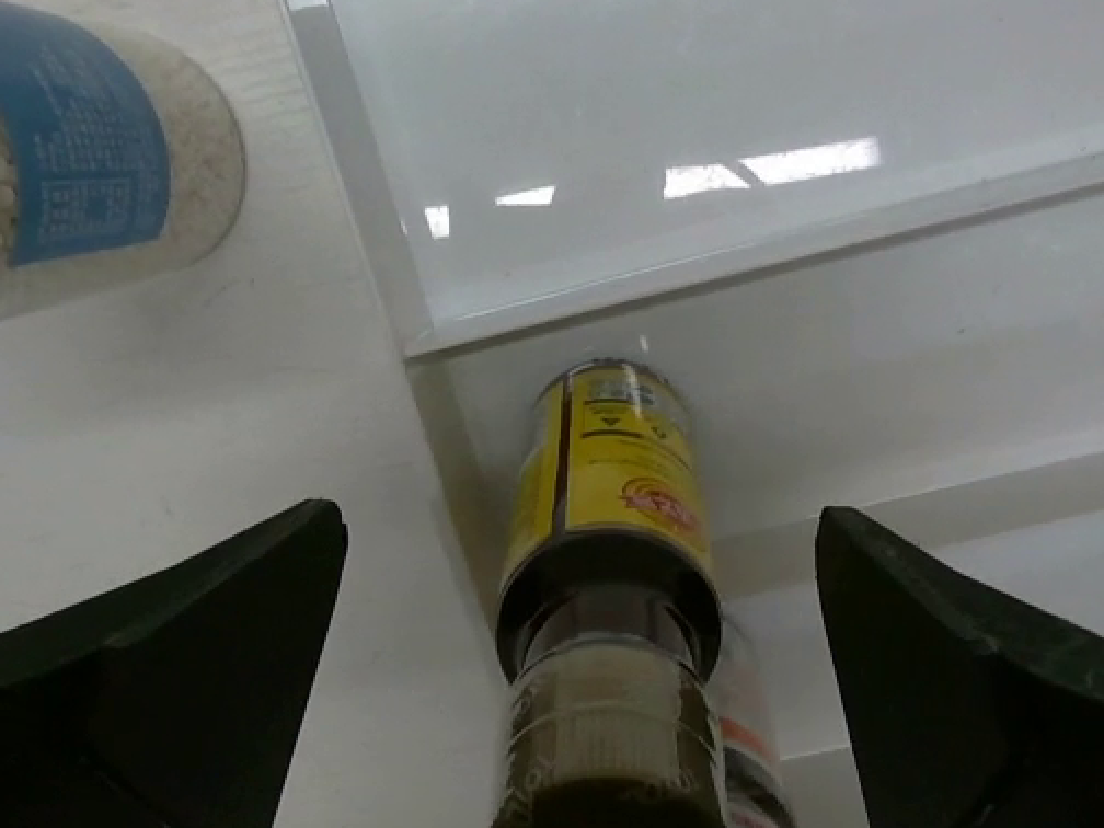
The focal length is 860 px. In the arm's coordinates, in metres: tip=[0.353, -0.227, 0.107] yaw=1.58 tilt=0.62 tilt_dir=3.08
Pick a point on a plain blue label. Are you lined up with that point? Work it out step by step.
Plain blue label: at (79, 121)
Where the gripper would land if lowered vertically: (574, 523)
Error right in the image ≈ -0.086 m
Error up in the image ≈ 0.068 m
Image right, in the arm's axes = (cos(yaw), sin(yaw)) = (cos(1.58), sin(1.58)) = (-0.009, 1.000)
Image up, in the arm's axes = (-sin(yaw), cos(yaw)) = (-1.000, -0.009)
Move = error right · image right + error up · image up = -0.086 · (-0.009, 1.000) + 0.068 · (-1.000, -0.009) = (-0.067, -0.087) m
Target = tip + move = (0.353, -0.227) + (-0.067, -0.087) = (0.286, -0.314) m
Length of the move = √((-0.067)² + (-0.087)²) = 0.110 m
Lined up (within 0.02 m)? 0.110 ≥ 0.02, so no
